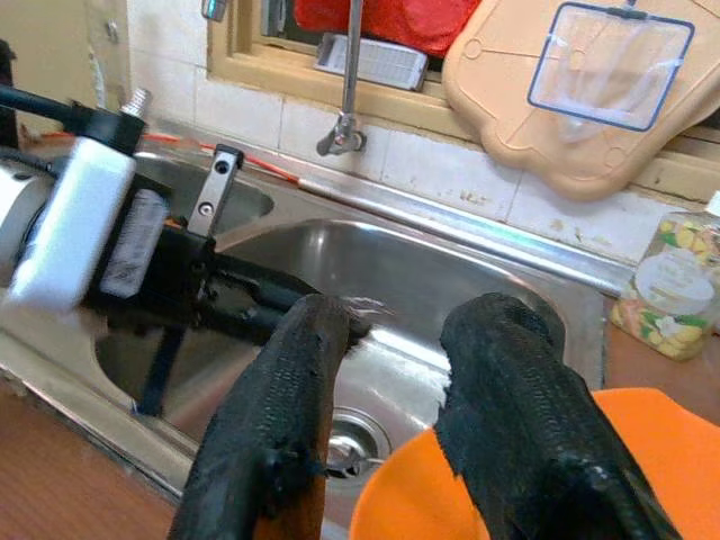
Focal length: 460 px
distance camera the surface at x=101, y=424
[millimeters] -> 246 mm
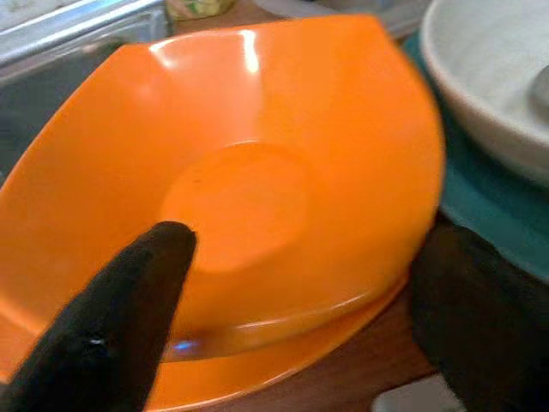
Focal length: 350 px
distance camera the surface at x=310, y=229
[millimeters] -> 172 mm
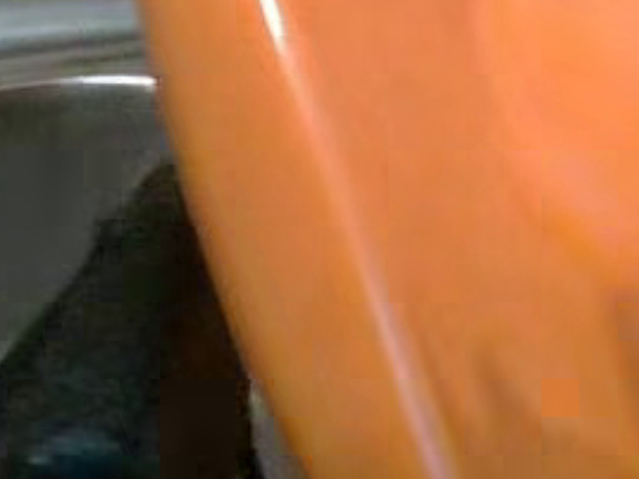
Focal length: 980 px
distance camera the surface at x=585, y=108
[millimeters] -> 115 mm
